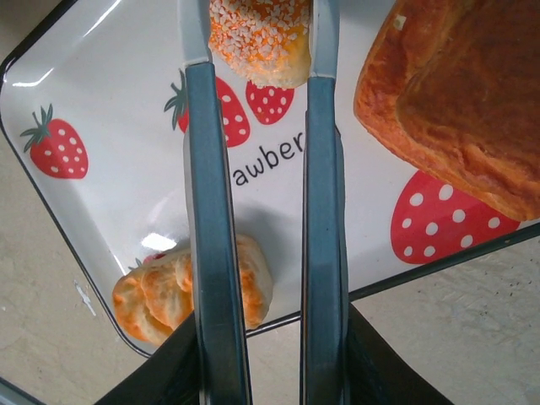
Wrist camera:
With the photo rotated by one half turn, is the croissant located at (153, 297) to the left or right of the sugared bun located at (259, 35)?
Right.
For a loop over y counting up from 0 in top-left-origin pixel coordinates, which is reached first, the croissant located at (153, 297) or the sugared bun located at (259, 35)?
The sugared bun.
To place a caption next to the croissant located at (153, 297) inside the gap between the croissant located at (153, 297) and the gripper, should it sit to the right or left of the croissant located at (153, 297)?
Right.
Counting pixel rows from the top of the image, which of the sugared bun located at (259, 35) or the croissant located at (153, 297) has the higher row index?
The croissant.
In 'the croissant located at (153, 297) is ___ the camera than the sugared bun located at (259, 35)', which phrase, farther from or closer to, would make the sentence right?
Farther from.
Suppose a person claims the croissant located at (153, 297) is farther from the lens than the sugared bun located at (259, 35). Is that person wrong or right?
Right.
